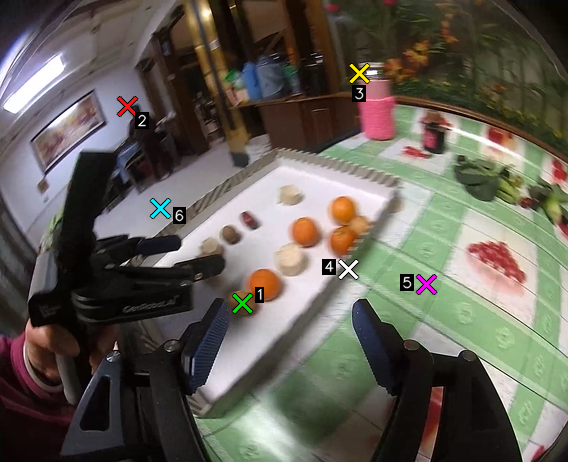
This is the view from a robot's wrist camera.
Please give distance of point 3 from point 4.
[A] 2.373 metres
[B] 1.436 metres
[B] 1.436 metres
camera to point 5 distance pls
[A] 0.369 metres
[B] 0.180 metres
[B] 0.180 metres
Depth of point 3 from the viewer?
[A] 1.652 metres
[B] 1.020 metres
[B] 1.020 metres
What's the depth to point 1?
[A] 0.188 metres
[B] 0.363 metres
[A] 0.188 metres
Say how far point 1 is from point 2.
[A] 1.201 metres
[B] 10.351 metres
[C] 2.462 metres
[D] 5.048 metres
[D] 5.048 metres
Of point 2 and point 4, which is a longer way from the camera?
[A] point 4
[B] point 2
[B] point 2
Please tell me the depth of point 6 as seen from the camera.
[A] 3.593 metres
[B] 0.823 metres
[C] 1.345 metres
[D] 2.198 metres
[D] 2.198 metres
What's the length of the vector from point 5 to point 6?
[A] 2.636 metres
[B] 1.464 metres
[A] 2.636 metres
